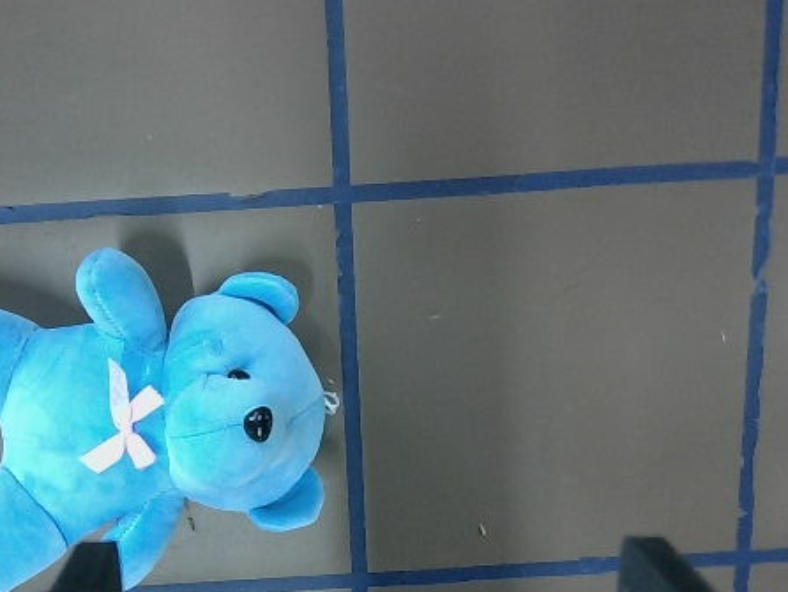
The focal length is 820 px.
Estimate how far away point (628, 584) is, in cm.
13.9
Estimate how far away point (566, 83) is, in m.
0.456
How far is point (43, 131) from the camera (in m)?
0.458
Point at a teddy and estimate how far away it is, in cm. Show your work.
Position in the image: (147, 421)
Opposite edges: (74, 278), (164, 552)
Apparent size = √((164 - 74)² + (552 - 278)²) = 288 px
Actual size ≈ 15.3 cm
Depth = focal length × actual size / apparent size = 820 × 15.3 / 288 = 43.6 cm
